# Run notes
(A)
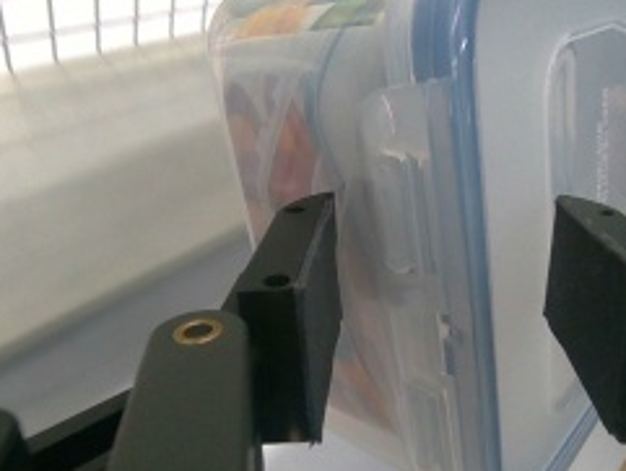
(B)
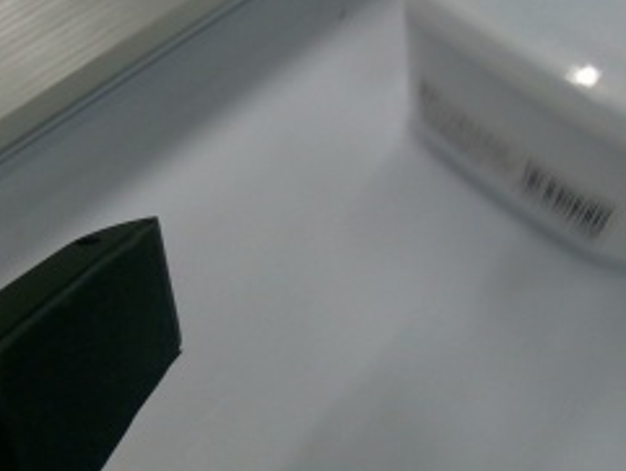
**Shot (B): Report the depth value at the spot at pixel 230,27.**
237 mm.

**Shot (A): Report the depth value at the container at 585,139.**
155 mm.

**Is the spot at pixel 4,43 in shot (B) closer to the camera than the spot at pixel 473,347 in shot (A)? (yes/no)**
No.

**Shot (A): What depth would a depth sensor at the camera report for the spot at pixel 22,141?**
320 mm.

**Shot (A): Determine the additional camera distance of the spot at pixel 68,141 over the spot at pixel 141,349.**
49 mm.

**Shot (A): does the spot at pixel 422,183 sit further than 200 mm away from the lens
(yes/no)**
No.

